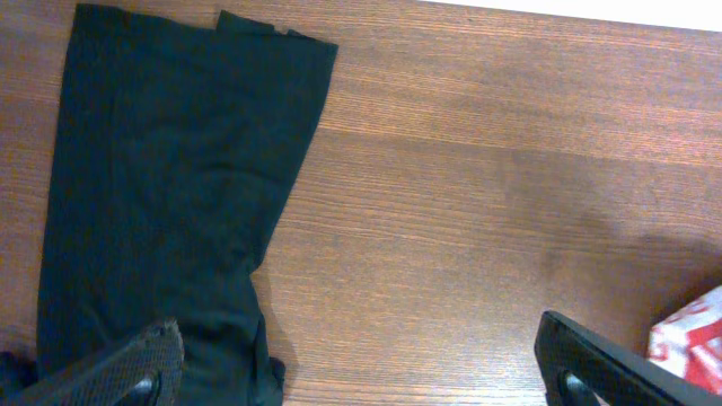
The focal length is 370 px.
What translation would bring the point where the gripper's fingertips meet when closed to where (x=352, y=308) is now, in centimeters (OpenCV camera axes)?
(-0.8, 6.9, 26.3)

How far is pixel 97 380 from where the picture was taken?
0.216 ft

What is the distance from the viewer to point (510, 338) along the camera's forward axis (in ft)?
1.183

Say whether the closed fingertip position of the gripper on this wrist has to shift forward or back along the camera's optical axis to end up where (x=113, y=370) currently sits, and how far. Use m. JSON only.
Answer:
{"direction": "back", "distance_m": 0.026}

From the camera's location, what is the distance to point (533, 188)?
37.4cm

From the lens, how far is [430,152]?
1.225 ft

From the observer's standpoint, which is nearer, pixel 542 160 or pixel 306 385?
pixel 306 385

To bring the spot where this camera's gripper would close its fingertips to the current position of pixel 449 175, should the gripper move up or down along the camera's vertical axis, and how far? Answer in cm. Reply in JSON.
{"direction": "up", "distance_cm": 6.2}

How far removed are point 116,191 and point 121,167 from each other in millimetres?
24

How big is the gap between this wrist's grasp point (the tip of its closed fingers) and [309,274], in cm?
27.2

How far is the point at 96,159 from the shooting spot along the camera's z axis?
35.6 cm

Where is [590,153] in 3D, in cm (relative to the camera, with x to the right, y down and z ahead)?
(23.7, -5.1, 37.8)

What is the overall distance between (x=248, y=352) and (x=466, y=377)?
21.1 cm

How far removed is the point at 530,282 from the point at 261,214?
0.907 ft

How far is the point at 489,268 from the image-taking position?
366 millimetres

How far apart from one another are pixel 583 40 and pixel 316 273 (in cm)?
37.2

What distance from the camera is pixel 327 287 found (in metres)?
0.360

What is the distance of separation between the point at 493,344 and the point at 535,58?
29.8 centimetres

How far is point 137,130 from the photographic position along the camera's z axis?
360 millimetres

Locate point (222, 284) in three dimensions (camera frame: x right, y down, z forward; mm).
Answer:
(-133, 78, 349)

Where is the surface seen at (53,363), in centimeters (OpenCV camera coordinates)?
(-28.4, 14.8, 33.4)

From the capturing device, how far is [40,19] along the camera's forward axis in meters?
0.373

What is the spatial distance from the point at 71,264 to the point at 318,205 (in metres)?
0.242
